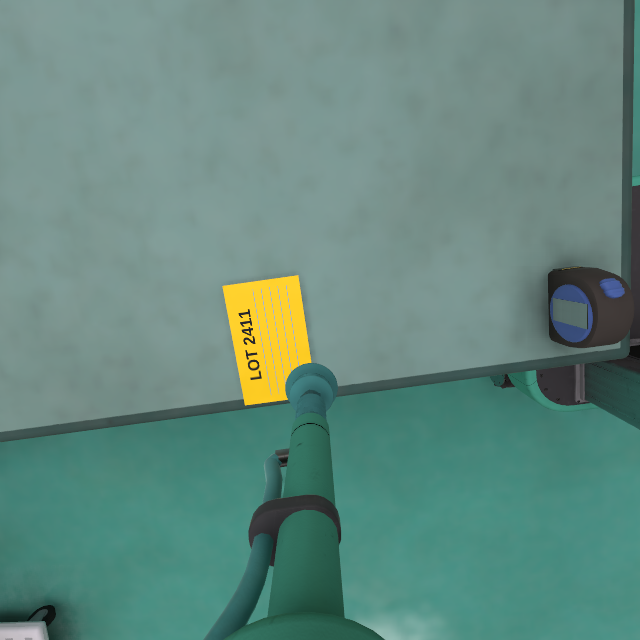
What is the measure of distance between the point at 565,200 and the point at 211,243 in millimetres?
344

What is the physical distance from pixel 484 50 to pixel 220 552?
1.50 m

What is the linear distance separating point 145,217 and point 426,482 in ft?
3.96

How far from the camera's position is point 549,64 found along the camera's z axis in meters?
0.33

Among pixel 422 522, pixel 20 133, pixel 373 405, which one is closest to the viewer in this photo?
pixel 20 133

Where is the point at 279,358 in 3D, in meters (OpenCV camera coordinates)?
(-0.042, 0.040, 0.373)

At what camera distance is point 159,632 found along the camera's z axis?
133.0cm

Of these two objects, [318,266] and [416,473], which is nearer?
[318,266]

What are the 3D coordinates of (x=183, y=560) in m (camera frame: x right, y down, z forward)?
(-0.480, 0.845, 1.275)

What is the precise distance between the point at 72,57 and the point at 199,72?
0.11m

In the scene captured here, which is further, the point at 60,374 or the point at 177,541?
the point at 177,541

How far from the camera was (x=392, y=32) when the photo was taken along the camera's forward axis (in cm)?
32.2

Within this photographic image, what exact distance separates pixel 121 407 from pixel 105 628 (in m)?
1.51

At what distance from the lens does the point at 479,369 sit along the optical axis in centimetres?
38.0

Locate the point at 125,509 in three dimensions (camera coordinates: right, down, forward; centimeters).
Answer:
(-66.3, 64.6, 123.7)

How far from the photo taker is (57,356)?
37.4 centimetres

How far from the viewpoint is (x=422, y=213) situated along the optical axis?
1.148 ft

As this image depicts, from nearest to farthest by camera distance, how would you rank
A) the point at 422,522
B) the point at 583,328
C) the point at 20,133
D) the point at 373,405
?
the point at 583,328 → the point at 20,133 → the point at 373,405 → the point at 422,522

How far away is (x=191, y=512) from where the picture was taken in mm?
1240

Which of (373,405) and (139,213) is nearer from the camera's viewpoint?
(139,213)

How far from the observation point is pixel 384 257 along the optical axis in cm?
35.7

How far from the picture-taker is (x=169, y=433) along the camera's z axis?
118.7cm

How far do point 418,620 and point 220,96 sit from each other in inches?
66.83
